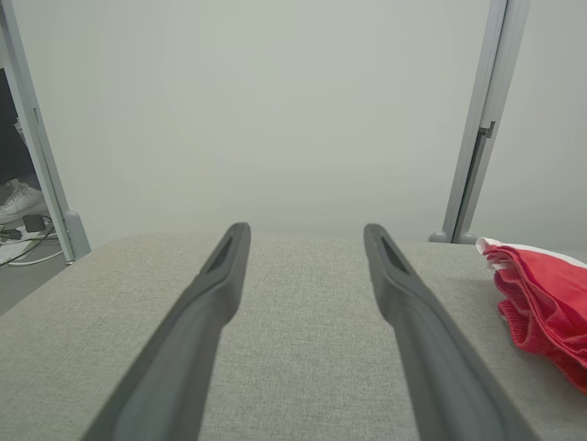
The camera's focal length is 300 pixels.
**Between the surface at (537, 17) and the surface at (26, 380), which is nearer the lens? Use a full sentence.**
When the surface at (26, 380) and the surface at (537, 17) are compared by distance to the camera, the closer is the surface at (26, 380).

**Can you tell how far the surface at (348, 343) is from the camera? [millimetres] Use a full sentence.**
Seen from the camera, the surface at (348, 343) lies at a depth of 264 mm.

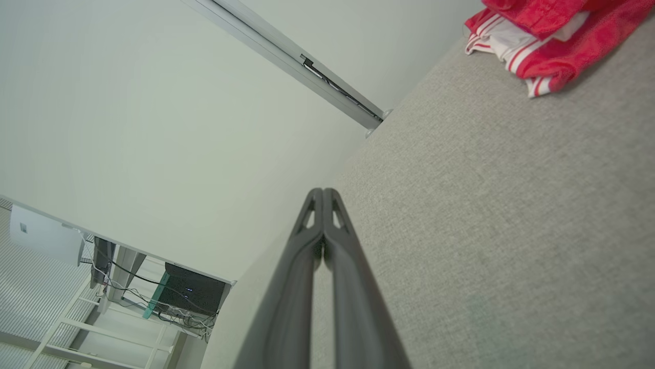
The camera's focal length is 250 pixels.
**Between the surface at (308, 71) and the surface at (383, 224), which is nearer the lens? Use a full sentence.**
When the surface at (383, 224) and the surface at (308, 71) are compared by distance to the camera, the closer is the surface at (383, 224).

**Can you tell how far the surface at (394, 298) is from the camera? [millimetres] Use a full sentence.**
Seen from the camera, the surface at (394, 298) lies at a depth of 198 mm.

